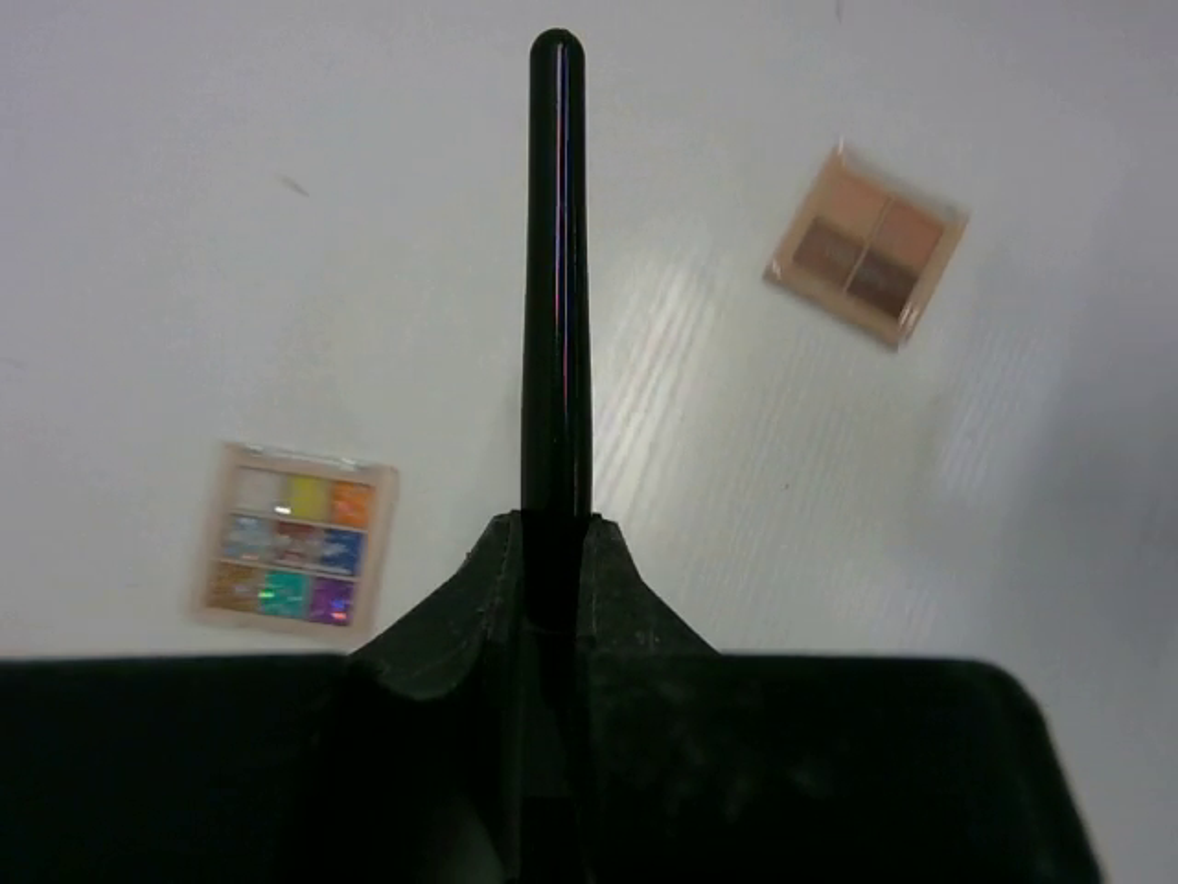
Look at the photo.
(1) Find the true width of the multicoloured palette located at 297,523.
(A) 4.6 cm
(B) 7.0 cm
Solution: B
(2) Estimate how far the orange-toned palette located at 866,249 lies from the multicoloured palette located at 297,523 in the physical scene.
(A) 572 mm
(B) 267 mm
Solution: B
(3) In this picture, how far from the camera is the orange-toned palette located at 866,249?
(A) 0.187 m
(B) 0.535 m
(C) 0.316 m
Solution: C
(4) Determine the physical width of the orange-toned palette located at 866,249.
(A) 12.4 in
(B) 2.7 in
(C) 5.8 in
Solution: B
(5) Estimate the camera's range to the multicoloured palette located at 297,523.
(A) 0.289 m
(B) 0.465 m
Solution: A
